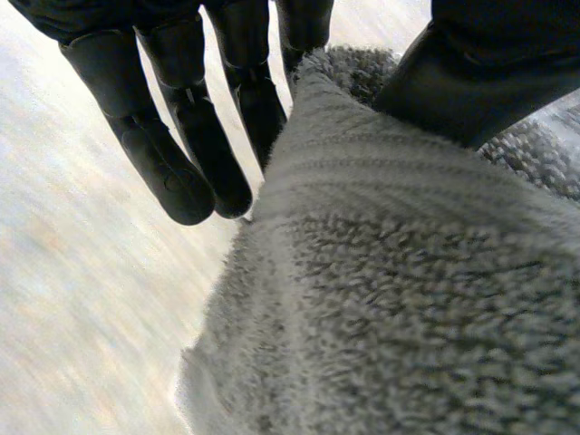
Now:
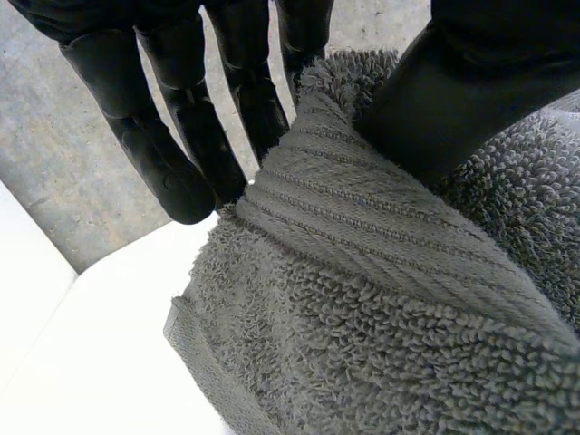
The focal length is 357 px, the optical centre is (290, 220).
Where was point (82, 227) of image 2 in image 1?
out of view
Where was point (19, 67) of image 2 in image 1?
out of view
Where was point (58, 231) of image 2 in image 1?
out of view
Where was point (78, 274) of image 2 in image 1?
out of view
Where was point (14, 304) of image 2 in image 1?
out of view
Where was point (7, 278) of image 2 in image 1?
out of view
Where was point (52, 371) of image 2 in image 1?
out of view
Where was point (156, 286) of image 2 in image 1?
out of view
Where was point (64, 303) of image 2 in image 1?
out of view
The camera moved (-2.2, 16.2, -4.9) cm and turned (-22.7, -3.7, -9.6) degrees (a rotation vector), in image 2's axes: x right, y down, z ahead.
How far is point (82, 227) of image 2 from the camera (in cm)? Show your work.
Same point in image 1: out of view, so can't triangulate
Depth ≈ 62.7 cm
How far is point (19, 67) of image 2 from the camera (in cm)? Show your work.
Same point in image 1: out of view, so can't triangulate
Depth ≈ 53.7 cm
